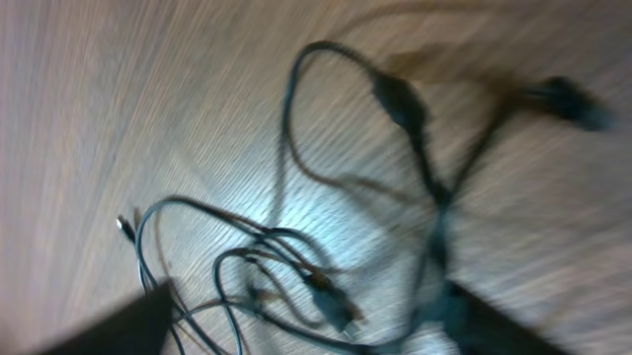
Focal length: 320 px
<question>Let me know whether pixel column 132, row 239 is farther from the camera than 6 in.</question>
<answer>Yes</answer>
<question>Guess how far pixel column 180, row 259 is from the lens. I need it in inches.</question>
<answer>10.0 in</answer>
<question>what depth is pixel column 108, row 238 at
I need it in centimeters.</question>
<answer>31.4 cm</answer>
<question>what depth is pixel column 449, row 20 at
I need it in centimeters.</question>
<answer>11.7 cm</answer>
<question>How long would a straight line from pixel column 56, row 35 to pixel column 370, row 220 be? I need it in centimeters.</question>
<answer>30.0 cm</answer>
